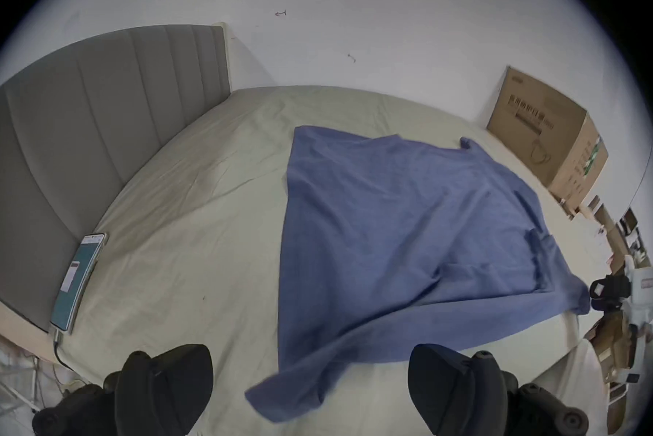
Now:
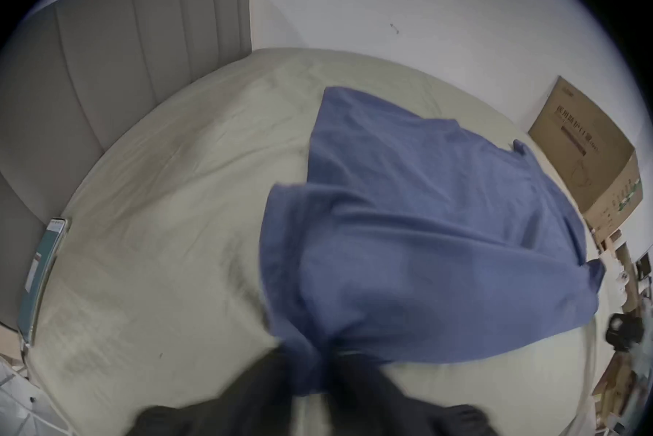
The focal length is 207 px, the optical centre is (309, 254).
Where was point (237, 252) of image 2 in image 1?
[251, 235]
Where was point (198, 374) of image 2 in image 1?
[232, 303]
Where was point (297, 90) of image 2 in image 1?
[274, 131]
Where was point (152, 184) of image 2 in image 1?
[182, 204]
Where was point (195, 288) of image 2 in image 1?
[227, 257]
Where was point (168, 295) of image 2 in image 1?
[209, 264]
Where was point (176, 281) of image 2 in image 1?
[214, 255]
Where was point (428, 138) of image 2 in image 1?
[373, 154]
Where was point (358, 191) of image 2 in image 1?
[320, 196]
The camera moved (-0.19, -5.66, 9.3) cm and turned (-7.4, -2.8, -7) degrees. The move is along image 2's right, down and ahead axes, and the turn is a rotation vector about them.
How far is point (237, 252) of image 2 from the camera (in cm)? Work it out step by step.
Match in image 1: (251, 235)
Lens distortion: small
Without the rotation = (251, 235) rotated by (7.4, 2.8, 7) degrees = (265, 202)
Disparity in y = 202 - 252 = -50 px
Pixels from centre = 202 - 254 = -52 px
Depth = (focal length * move down - pixels from centre * move ahead) / disparity = (207 * (-5.66) - (-52) * 9.3) / (-50) = (-1171.62 - (-483.6)) / (-50) = -688.02 / (-50) = 13.8 cm
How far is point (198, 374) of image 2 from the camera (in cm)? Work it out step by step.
Match in image 1: (232, 303)
Lens distortion: too large to triangulate
Depth by eye: about 9.6 cm
